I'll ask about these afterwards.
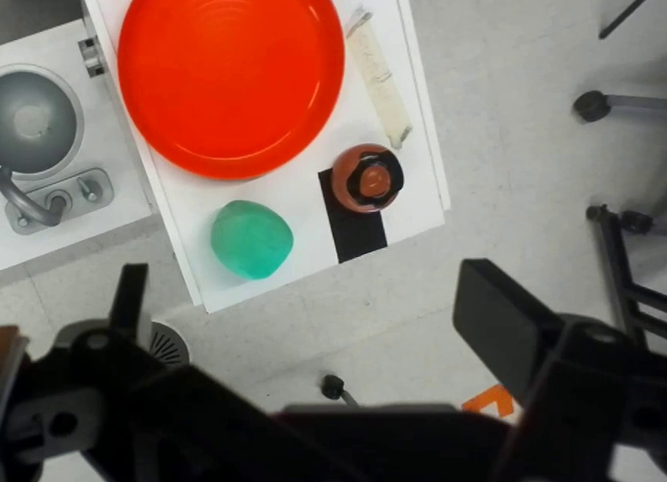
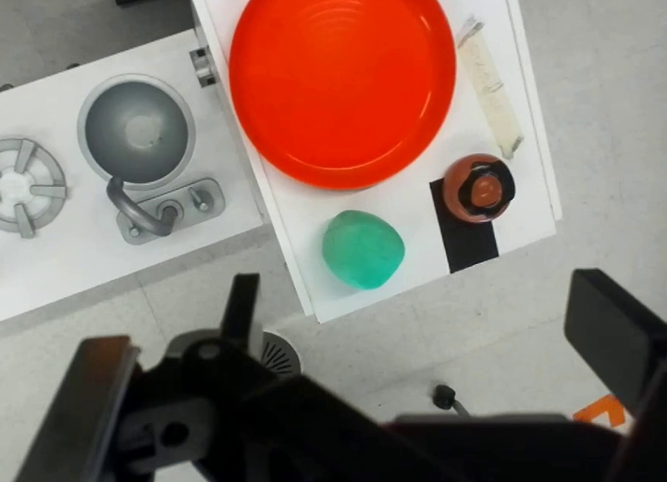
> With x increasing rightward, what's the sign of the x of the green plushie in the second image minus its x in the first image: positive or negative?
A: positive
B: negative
A: positive
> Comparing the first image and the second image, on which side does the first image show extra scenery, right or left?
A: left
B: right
B: right
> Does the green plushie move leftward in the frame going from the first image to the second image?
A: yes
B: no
B: no
